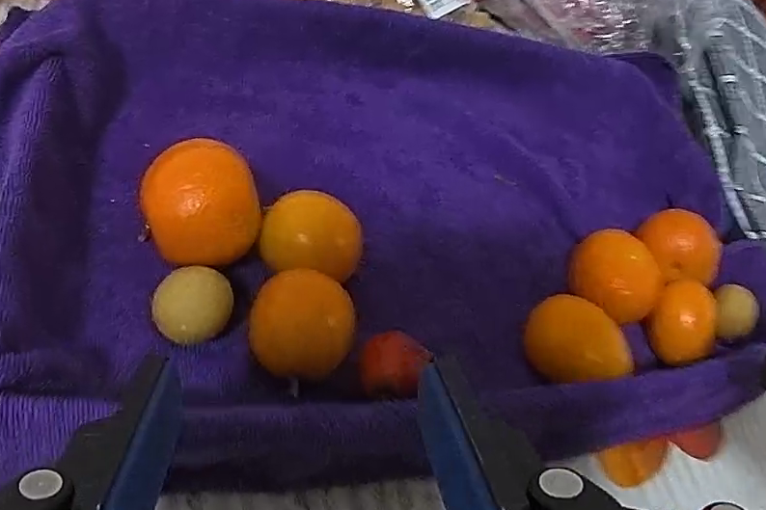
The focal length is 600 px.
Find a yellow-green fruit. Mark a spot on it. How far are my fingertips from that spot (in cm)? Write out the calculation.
Where the fingertips would meet: at (300, 373), depth ≈ 13.1 cm
Yellow-green fruit: at (192, 305), depth ≈ 17.0 cm
Forward = object depth − fingertip depth = 17.0 − 13.1 = 3.9 cm
Right of the fingertips ≈ -3.1 cm
Down from the fingertips ≈ -1.0 cm
Straight-line distance = √(forward² + right² + down²) = √(3.9² + (-3.1)² + (-1.0)²) = 5.1 cm
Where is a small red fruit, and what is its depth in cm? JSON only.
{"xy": [393, 362], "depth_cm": 16.9}
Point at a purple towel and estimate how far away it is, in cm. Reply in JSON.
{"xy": [407, 91], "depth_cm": 29.6}
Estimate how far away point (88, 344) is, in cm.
17.0
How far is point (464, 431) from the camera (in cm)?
9.0
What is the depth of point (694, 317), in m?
0.201
